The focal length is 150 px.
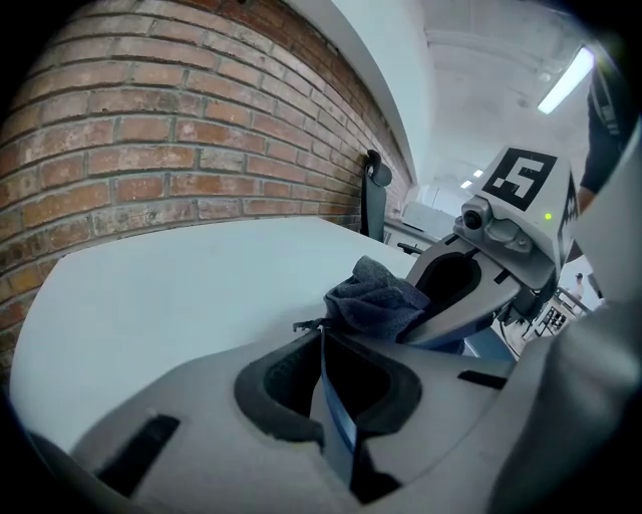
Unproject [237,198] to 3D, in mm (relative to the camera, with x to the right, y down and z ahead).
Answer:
(-229, -159, 368)

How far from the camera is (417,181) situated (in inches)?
82.41

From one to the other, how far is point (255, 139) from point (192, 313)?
0.43m

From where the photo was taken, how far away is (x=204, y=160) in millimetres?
259

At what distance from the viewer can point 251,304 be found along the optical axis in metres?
0.17

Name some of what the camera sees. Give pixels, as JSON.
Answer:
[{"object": "strip light", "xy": [567, 80]}, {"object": "bare brick wall", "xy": [149, 130]}]

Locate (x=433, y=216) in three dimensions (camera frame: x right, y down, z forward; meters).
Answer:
(1.077, -0.384, 1.234)

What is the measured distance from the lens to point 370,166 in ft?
2.56

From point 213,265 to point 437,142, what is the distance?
3.10m

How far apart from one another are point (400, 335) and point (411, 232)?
123.0 cm

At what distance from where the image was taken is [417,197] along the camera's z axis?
8.124 feet

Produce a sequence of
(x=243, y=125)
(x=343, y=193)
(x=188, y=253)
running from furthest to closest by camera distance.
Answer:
1. (x=343, y=193)
2. (x=243, y=125)
3. (x=188, y=253)

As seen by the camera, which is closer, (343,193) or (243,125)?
(243,125)

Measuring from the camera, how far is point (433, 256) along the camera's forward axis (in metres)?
0.13

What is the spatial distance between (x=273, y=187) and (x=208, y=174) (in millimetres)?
200

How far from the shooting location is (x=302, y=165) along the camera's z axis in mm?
492

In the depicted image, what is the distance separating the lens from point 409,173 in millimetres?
1831

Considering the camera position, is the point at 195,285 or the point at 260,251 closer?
the point at 195,285
